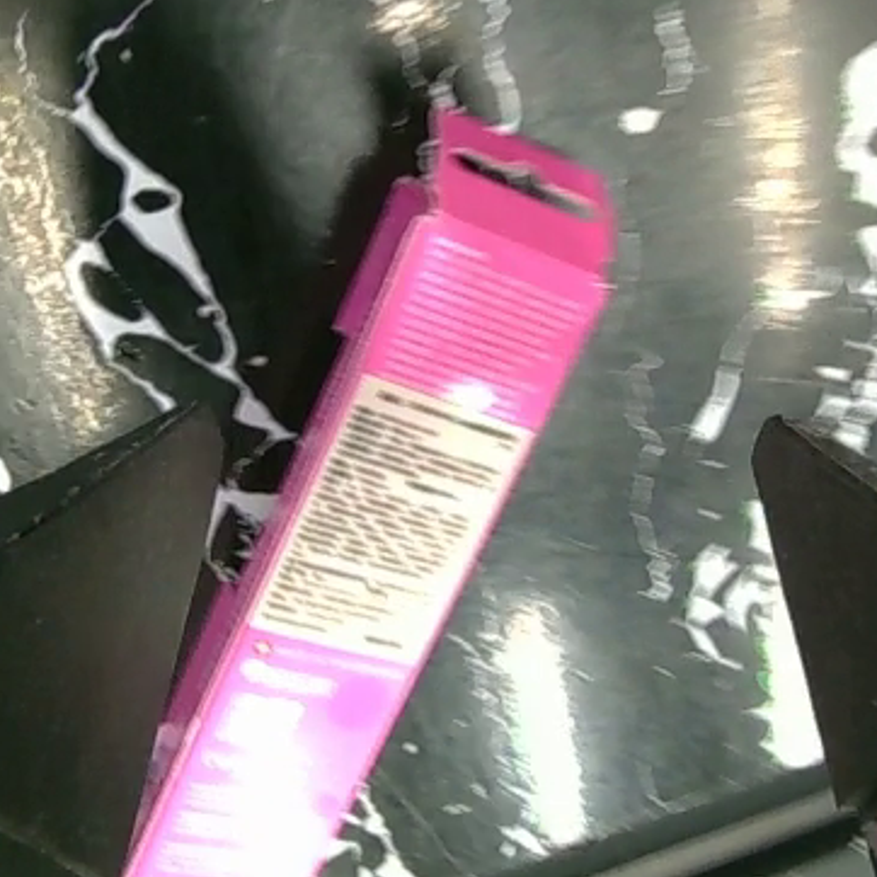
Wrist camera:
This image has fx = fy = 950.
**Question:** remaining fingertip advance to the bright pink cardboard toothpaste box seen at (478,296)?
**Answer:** 2.5 centimetres

